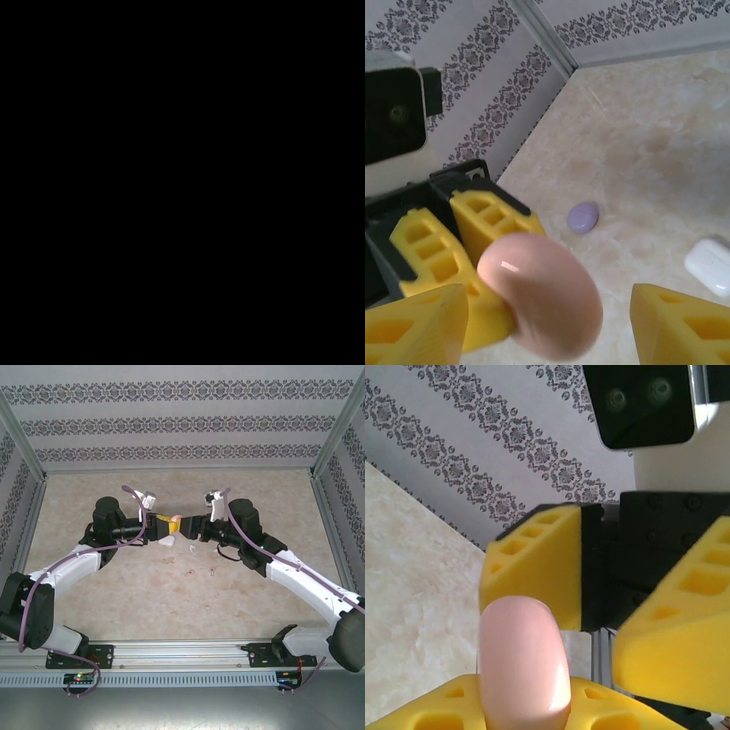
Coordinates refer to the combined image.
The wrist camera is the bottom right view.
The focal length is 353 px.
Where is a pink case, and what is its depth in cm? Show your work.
Position in the image: (518, 675)
Edges: (480, 693), (570, 685)
Size in the image = √((570 - 480)² + (693 - 685)²) = 90 px
Actual size ≈ 1.9 cm
Distance from the camera = focal length × actual size / size in the image = 353 × 1.9 / 90 = 7.5 cm
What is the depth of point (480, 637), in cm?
8.3
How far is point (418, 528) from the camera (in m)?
0.609
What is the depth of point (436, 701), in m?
0.075
